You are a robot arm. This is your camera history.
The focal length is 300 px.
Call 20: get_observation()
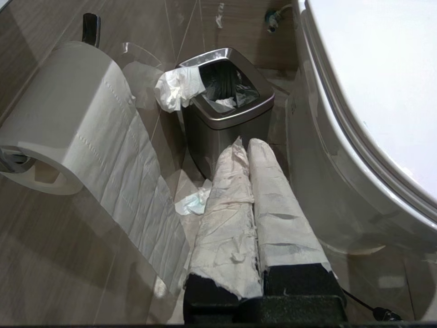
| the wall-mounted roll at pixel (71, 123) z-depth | 20.6 centimetres |
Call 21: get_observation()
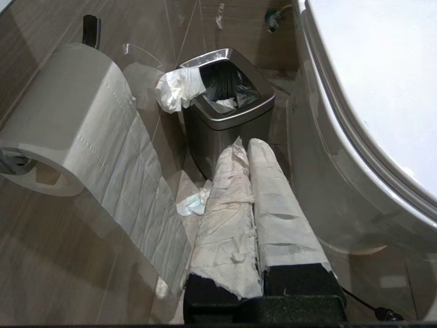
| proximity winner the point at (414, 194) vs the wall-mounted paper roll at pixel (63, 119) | The wall-mounted paper roll at pixel (63, 119) |
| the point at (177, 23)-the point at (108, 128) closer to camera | The point at (108, 128) |
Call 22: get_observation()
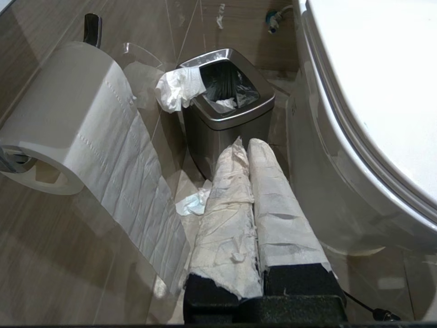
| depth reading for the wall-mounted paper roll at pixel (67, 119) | 20.5 centimetres |
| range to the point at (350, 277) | 71.3 centimetres |
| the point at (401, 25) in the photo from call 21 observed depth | 48.8 centimetres |
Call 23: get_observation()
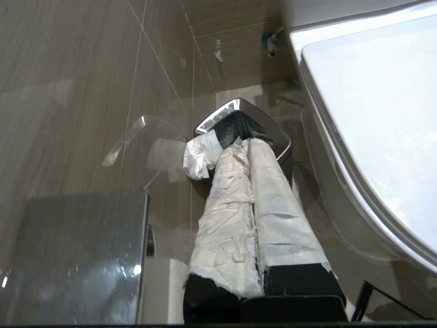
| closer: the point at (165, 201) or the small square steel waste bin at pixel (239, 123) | The point at (165, 201) |
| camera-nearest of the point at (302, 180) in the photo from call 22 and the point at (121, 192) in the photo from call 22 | The point at (121, 192) in the photo from call 22 |
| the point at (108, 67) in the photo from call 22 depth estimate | 23.6 centimetres |
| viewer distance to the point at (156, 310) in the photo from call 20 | 71.3 centimetres |
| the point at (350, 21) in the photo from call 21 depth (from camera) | 49.8 centimetres |
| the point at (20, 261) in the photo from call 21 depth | 29.0 centimetres |
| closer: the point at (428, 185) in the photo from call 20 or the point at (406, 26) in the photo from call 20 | The point at (428, 185) in the photo from call 20 |
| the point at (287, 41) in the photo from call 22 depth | 104.3 centimetres |
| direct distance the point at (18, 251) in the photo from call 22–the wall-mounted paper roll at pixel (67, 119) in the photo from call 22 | 17.1 centimetres |
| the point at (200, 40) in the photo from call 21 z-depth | 108.9 centimetres |
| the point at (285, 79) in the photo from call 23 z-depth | 115.7 centimetres |
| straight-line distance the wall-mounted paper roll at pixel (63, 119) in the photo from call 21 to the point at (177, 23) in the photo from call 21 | 66.1 centimetres |
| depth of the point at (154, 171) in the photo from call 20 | 35.7 centimetres |
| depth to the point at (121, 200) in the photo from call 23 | 22.8 centimetres |
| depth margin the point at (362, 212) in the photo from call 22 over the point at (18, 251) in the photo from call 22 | 19.4 centimetres |
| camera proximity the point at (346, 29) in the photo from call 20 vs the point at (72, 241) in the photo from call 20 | The point at (72, 241) in the photo from call 20 |
